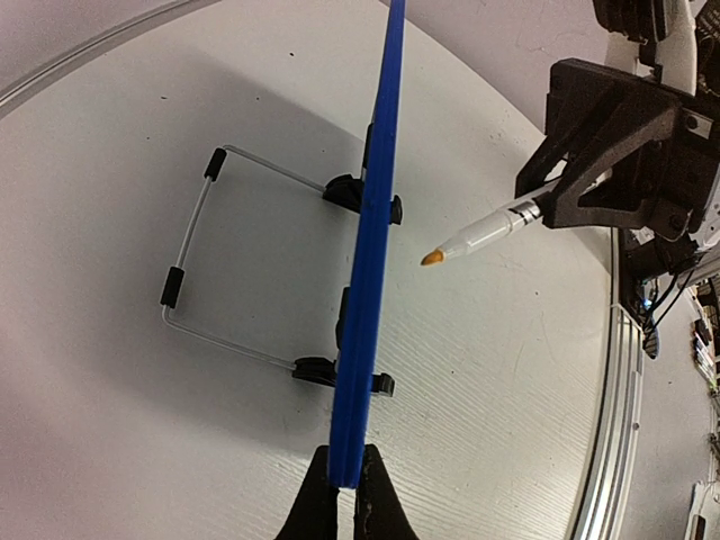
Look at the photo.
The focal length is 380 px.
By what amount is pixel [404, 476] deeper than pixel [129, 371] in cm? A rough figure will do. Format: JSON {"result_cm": 5}
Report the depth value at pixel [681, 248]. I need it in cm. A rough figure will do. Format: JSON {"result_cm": 42}
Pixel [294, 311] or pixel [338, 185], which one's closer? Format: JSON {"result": "pixel [294, 311]"}
